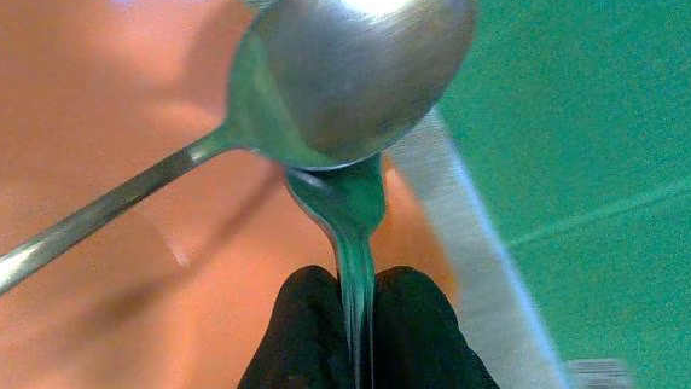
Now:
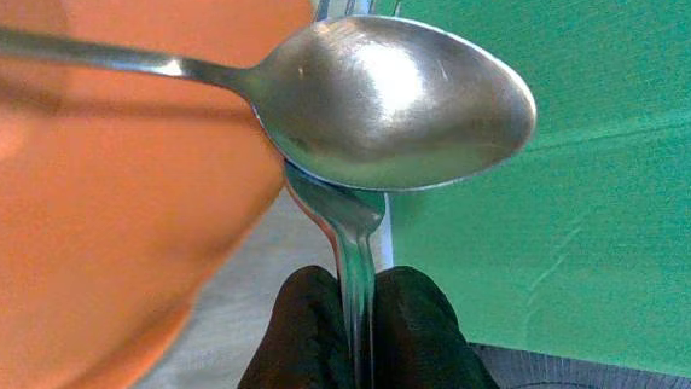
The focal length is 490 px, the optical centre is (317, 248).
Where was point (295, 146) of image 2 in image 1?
moved
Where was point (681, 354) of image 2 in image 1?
out of view
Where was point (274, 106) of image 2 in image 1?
moved
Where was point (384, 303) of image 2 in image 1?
on the gripper
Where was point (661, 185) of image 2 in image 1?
out of view
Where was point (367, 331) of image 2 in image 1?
on the gripper
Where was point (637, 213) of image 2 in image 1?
out of view
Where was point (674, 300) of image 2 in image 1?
out of view
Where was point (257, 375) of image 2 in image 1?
on the gripper
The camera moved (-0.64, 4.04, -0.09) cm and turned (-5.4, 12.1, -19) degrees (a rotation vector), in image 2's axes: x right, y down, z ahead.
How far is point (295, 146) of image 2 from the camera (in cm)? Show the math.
Same point in image 1: it moved, so can't triangulate
Depth ~ 11.8 cm
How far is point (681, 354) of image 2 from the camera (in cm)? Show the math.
Same point in image 1: out of view, so can't triangulate
Depth ~ 14.0 cm
